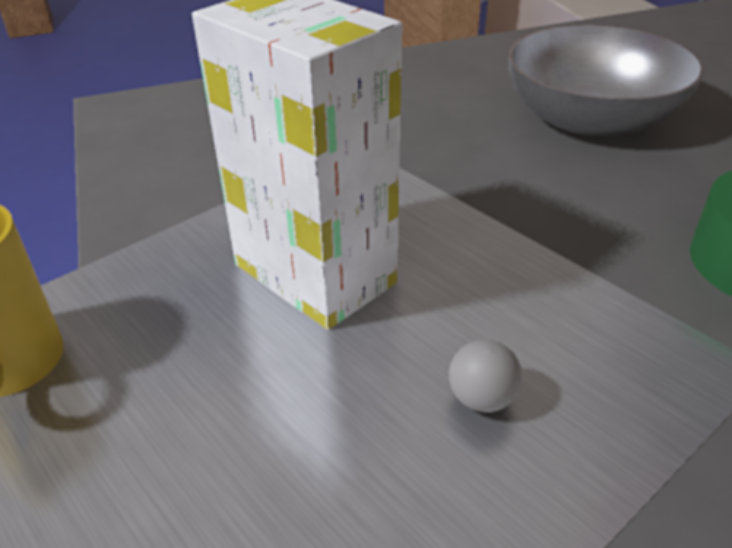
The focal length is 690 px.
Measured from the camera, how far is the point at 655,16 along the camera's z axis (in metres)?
0.86

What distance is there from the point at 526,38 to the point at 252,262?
0.37 metres

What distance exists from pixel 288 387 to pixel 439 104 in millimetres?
385

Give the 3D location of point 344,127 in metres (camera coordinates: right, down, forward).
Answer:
(-0.012, -0.077, 0.366)

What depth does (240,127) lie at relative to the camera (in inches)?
15.79

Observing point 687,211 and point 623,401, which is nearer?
point 623,401

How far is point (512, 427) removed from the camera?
380mm

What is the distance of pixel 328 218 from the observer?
39.0 cm

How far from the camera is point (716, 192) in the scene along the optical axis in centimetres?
47.2

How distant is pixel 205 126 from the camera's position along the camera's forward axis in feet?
2.17

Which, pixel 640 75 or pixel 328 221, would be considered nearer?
pixel 328 221

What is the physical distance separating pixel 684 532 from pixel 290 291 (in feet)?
0.86

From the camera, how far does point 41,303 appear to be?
403 millimetres

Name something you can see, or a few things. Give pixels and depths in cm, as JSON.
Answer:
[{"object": "box", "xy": [307, 143], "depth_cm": 36.0}, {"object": "bowl", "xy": [605, 75], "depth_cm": 69.2}, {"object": "ball", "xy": [485, 376], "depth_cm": 36.4}]

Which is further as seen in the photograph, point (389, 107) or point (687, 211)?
point (687, 211)

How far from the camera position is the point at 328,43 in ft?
1.12

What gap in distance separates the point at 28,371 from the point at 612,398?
1.116ft

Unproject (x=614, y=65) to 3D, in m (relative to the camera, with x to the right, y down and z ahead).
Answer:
(0.244, -0.205, 0.690)
